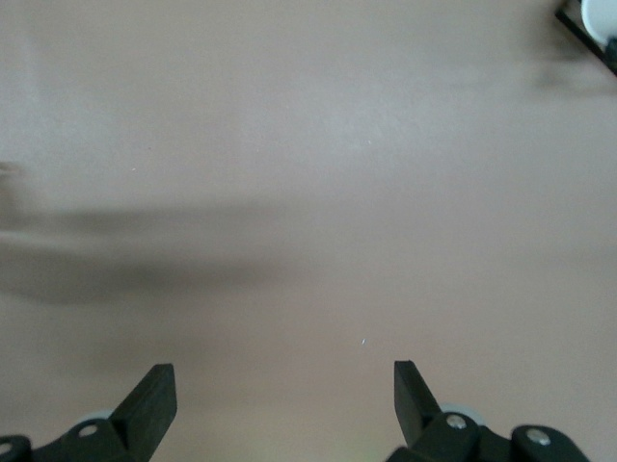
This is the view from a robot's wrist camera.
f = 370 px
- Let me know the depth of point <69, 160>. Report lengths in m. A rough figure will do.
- About 0.54m.
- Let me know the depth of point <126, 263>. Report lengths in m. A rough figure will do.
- About 0.57m.
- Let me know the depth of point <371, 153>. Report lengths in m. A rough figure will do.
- About 0.54m.
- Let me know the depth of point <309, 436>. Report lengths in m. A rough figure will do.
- About 0.64m.
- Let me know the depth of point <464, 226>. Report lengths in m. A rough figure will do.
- About 0.57m.
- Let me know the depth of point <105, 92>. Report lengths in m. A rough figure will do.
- About 0.52m.
